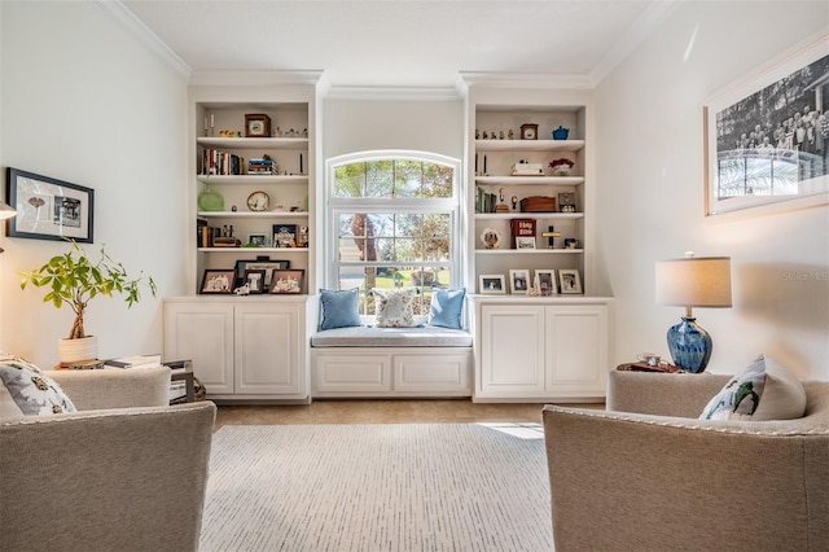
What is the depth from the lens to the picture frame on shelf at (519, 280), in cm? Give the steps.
Opposite edges: (519, 269), (519, 294)
True size parallel to the image plane ~ 23.9 cm
Size in pixels = 294 - 269 = 25 px
Focal length ~ 430 px
Distance = focal length * true size / size in pixels = 430 * 23.9 / 25 = 411.1 cm
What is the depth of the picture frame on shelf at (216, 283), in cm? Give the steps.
Opposite edges: (201, 281), (234, 281)
True size parallel to the image plane ~ 30.7 cm
Size in pixels = 234 - 201 = 33 px
Distance = focal length * true size / size in pixels = 430 * 30.7 / 33 = 400.0 cm
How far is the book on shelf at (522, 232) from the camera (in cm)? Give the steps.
Opposite edges: (516, 218), (516, 248)
True size parallel to the image plane ~ 28.9 cm
Size in pixels = 248 - 218 = 30 px
Distance = focal length * true size / size in pixels = 430 * 28.9 / 30 = 414.2 cm
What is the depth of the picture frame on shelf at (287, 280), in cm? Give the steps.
Opposite edges: (270, 281), (305, 281)
True size parallel to the image plane ~ 32.5 cm
Size in pixels = 305 - 270 = 35 px
Distance = focal length * true size / size in pixels = 430 * 32.5 / 35 = 399.3 cm
